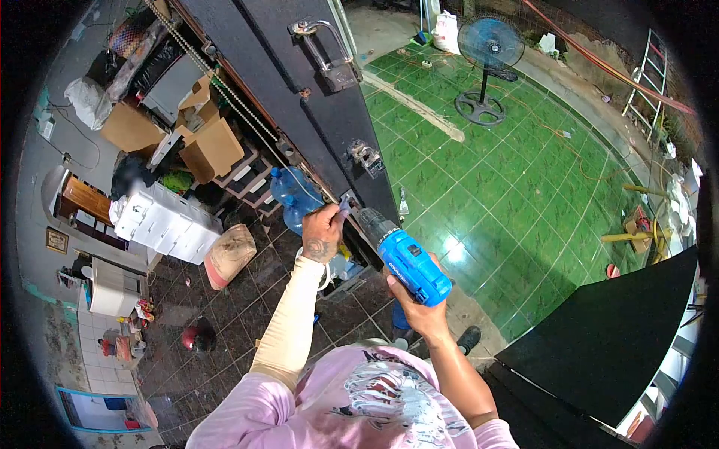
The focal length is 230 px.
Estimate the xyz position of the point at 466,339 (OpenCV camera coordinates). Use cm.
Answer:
(61.0, 65.1, 112.5)

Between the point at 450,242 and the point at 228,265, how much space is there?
162.3 cm

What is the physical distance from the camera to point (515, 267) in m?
1.24

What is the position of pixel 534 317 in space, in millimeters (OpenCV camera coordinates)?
(1133, 593, 1106)

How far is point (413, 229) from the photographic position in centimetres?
150.2

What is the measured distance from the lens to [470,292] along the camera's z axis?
126.1 cm

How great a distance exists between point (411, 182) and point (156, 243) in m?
2.14

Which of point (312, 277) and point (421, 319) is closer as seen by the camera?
point (421, 319)

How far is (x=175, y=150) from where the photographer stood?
4.097ft

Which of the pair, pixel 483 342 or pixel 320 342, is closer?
pixel 483 342

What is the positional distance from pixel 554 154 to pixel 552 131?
0.33m

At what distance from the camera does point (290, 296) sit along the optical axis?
37.7 cm

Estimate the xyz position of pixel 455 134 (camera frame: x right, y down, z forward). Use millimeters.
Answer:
(753, -738, 1627)

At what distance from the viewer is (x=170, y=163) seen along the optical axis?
50.74 inches

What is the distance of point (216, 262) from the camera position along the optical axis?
5.126ft

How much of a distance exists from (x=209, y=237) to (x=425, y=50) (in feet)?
10.31

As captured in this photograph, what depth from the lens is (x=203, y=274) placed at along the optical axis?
5.992ft

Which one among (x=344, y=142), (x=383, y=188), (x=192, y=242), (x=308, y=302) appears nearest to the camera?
(x=344, y=142)

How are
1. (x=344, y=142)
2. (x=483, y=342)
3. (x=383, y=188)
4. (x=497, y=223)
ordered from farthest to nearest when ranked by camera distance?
(x=497, y=223), (x=483, y=342), (x=383, y=188), (x=344, y=142)

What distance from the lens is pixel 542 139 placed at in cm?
144.6

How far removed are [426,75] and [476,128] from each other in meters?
0.87

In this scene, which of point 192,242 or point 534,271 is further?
point 192,242

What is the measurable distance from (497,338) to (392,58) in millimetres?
2914
